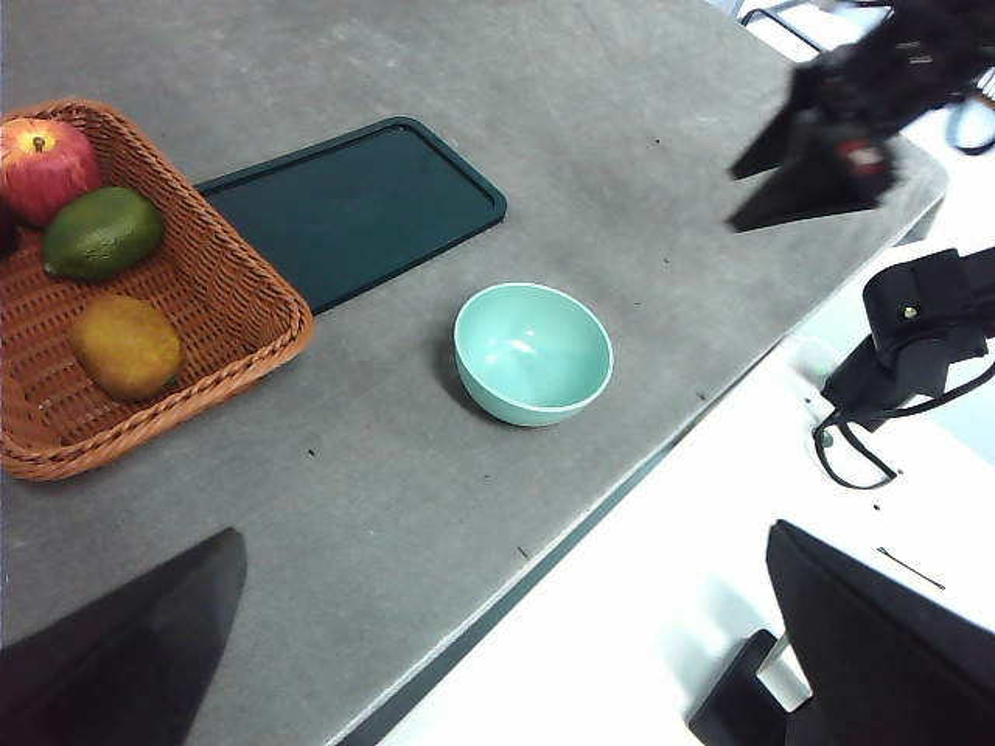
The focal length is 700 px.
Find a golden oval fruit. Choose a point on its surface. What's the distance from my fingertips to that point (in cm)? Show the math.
Where the fingertips would meet: at (514, 543), depth ≈ 12.3 cm
Golden oval fruit: at (126, 347), depth ≈ 43.2 cm
Forward = object depth − fingertip depth = 43.2 − 12.3 = 30.9 cm
Right of the fingertips ≈ -23.4 cm
Down from the fingertips ≈ -4.6 cm
Straight-line distance = √(forward² + right² + down²) = √(30.9² + (-23.4)² + (-4.6)²) = 39.0 cm
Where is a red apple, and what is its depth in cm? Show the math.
Location: (45, 163)
Edge pixels: (52, 120), (52, 218)
Span in the image = 218 − 120 = 98 px
Real span ≈ 6.9 cm
Distance = focal length × real span ÷ span in the image = 700 × 6.9 ÷ 98 = 49.3 cm
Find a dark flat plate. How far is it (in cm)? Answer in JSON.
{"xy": [350, 204], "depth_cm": 62.6}
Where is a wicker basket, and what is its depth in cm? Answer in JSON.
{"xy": [235, 297], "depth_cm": 49.4}
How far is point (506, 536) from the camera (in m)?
0.476
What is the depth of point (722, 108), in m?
0.889
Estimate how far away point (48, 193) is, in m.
0.481
